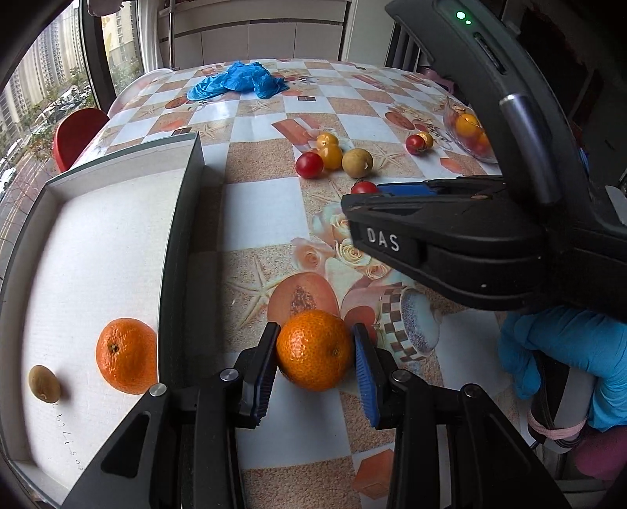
Of point (357,468) and point (420,337), which has the smaller depth? Answer: point (357,468)
If you measured straight from point (322,271) to point (357,468) with a ruler, what would you get? Answer: 12.0 cm
Distance of point (322,271) from the lens? Answer: 15.0 cm
Point (169,147) or point (432,346): which one is nearer the camera? Answer: point (432,346)
Find the depth of point (197,368). Answer: 11.3 cm
